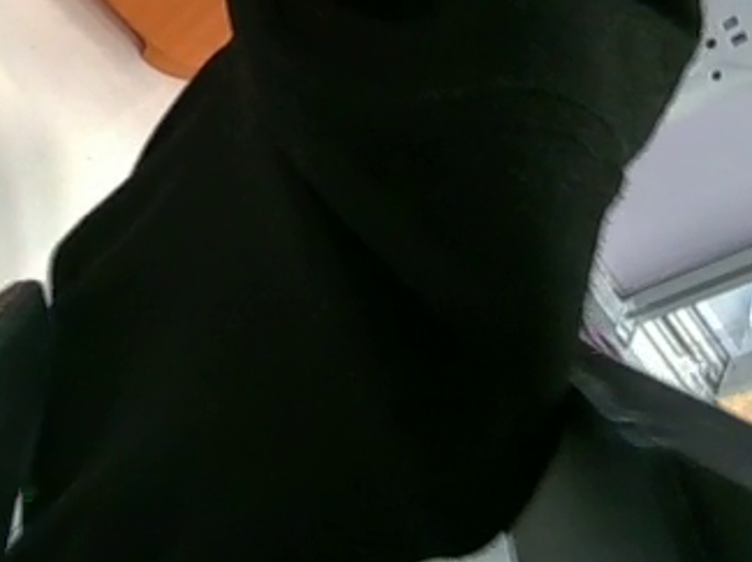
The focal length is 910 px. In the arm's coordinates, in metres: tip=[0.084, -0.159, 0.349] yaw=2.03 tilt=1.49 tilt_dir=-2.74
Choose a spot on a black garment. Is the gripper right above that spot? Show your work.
Black garment: at (369, 352)
Where the gripper would land: (264, 303)
Offset right in the picture: about 0.008 m
Offset up in the picture: about -0.012 m
Picture right, in the arm's axes = (cos(yaw), sin(yaw)) = (cos(2.03), sin(2.03)) = (-0.443, 0.896)
Picture up, in the arm's axes = (-sin(yaw), cos(yaw)) = (-0.896, -0.443)
Move = offset right * picture right + offset up * picture up = 0.008 * (-0.443, 0.896) + (-0.012) * (-0.896, -0.443) = (0.007, 0.012) m
New position = tip + move = (0.084, -0.159) + (0.007, 0.012) = (0.091, -0.147) m
Length of the move = sqrt(0.007^2 + 0.012^2) = 0.014 m
Lined up (within 0.02 m)? 0.014 < 0.02, so yes
